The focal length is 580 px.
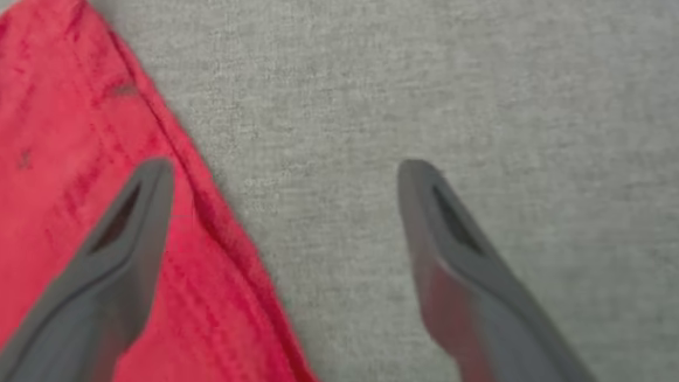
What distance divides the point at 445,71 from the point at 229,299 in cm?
8.5

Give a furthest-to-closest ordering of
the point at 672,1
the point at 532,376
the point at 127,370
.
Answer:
the point at 672,1 → the point at 127,370 → the point at 532,376

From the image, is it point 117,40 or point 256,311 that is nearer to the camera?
point 256,311

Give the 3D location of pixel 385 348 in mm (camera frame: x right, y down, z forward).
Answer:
(10, 37, 138)

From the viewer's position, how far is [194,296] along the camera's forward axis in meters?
0.145

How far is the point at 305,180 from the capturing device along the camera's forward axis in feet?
0.506

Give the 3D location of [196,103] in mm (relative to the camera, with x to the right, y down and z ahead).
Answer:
(-43, -27, 167)

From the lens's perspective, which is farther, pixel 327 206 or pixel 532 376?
pixel 327 206

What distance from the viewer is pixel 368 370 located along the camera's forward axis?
0.450 ft

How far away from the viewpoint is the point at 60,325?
0.071 m

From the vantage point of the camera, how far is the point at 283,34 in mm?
173

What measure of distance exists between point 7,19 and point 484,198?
16.8 cm

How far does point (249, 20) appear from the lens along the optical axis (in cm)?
17.7

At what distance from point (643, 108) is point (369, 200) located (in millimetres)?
74

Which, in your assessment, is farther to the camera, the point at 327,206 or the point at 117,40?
the point at 117,40

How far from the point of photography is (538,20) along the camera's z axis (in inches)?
6.46

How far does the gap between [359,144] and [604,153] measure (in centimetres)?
6.1

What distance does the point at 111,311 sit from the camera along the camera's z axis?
0.078 metres

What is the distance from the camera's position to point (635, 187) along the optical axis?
0.477 feet

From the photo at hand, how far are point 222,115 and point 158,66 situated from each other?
3.1 cm

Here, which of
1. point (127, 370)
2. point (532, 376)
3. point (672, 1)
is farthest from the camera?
point (672, 1)

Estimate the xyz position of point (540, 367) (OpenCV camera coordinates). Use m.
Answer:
(0.024, 0.021, 0.072)
